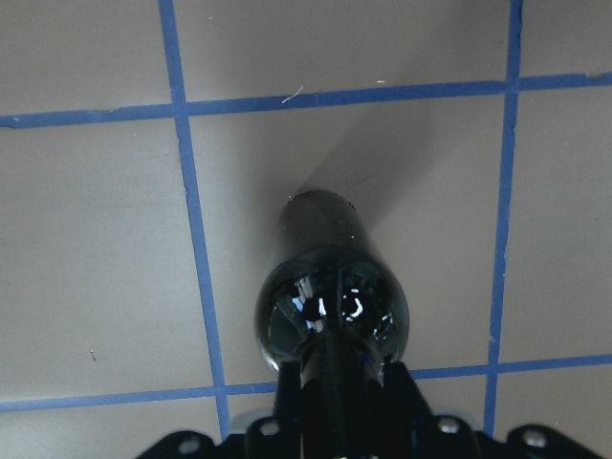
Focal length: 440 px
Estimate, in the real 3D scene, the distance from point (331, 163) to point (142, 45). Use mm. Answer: roughly 155 millimetres
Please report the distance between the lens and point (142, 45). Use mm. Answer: roughly 306 millimetres
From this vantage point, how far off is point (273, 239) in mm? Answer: roughly 350 millimetres
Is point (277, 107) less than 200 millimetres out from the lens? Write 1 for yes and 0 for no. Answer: 0
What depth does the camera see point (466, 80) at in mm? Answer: roughly 319 millimetres
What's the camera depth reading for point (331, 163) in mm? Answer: roughly 334 millimetres
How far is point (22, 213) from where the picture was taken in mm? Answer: roughly 338 millimetres
